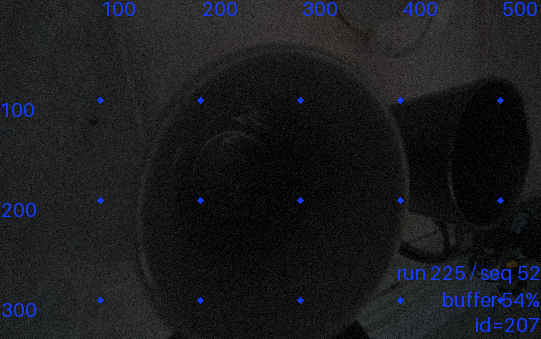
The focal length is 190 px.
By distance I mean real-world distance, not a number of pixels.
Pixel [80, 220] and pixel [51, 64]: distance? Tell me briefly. It comes to 9.5 centimeters.
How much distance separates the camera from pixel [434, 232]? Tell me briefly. Roughly 25.4 centimeters from the viewpoint.
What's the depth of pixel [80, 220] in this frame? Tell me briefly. That's 13.2 centimeters.
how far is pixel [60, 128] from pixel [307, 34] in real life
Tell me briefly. Roughly 19.6 centimeters.
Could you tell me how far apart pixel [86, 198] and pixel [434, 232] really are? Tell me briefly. That's roughly 37.5 centimeters.
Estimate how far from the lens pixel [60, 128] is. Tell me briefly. That's 12.4 centimeters.
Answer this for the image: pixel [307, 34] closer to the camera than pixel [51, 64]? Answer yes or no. no
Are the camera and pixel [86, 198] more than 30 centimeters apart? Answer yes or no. no
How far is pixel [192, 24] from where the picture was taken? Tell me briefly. 13.9 centimeters from the camera.
